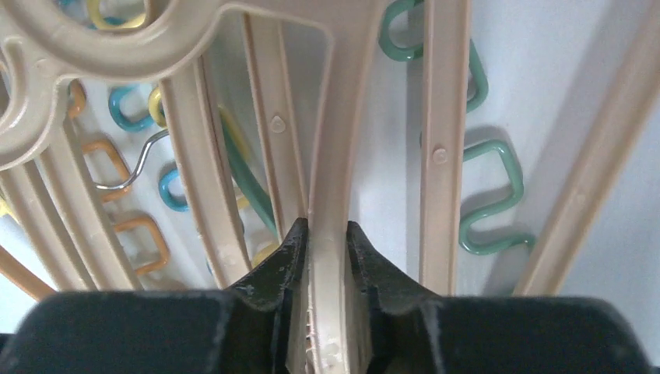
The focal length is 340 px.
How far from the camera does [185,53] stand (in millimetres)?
118

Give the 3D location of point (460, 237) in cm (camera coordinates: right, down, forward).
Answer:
(5.9, 2.3, 15.5)

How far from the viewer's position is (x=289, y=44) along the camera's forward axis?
0.142 meters

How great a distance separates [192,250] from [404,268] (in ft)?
0.382

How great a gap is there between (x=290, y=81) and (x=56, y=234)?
0.129 metres

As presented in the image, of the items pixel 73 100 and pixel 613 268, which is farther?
pixel 73 100

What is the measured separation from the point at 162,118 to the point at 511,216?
0.172 metres

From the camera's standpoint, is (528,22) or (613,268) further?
(613,268)

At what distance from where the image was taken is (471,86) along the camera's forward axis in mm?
137

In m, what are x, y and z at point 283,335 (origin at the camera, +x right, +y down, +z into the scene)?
(-0.008, 0.023, 0.051)

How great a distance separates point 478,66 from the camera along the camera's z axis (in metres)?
0.133

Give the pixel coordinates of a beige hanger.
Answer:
(327, 195)

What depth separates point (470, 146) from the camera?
0.475ft

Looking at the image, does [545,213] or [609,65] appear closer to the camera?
[609,65]

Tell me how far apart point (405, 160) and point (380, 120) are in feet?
0.069

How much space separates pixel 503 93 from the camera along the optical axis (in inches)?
5.35

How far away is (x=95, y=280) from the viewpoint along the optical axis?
0.158 metres

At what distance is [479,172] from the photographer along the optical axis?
5.80 inches
